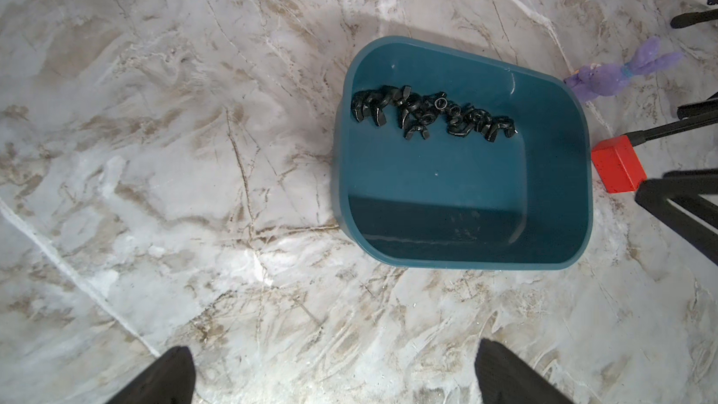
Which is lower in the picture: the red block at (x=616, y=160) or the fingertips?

The fingertips are lower in the picture.

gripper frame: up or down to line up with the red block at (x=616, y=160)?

Move down.

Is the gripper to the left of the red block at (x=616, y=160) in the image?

Yes

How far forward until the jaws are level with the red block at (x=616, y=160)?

The red block at (x=616, y=160): 258 millimetres.

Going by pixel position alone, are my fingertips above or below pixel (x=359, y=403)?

The fingertips appear above pixel (x=359, y=403) in the picture.

